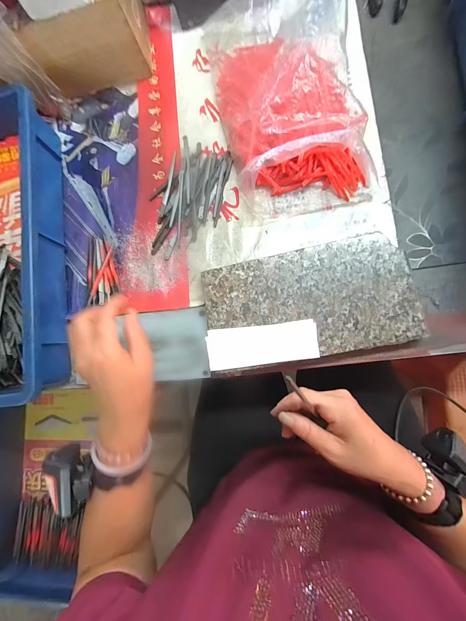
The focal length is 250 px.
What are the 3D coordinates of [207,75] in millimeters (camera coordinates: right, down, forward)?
(-40, -366, 386)

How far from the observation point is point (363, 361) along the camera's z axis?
0.995 feet

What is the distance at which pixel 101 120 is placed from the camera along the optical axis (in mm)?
401

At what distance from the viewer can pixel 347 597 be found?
21.6cm

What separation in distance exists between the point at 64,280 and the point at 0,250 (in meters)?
0.131

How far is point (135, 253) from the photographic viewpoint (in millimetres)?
368

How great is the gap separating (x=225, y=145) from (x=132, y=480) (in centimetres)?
46.4

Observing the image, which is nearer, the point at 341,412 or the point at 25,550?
the point at 341,412

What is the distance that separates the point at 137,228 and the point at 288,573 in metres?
0.449

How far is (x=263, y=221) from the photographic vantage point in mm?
343

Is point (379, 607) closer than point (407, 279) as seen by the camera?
Yes

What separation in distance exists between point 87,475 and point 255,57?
561 millimetres

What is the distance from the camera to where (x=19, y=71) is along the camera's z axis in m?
0.339

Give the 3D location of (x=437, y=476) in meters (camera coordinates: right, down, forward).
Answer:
(0.214, 0.175, 0.260)

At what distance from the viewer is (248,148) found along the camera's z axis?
0.321 m

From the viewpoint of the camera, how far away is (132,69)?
1.269 feet

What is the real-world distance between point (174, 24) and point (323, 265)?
465mm

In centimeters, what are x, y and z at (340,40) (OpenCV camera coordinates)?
(12.9, -32.4, 29.7)

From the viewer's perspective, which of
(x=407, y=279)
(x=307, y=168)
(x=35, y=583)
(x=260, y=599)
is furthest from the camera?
(x=35, y=583)

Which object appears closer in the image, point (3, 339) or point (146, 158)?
point (3, 339)

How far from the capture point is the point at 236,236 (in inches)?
13.76

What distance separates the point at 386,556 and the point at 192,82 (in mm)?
636

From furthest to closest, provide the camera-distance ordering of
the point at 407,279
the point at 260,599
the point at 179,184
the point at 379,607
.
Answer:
1. the point at 179,184
2. the point at 407,279
3. the point at 260,599
4. the point at 379,607
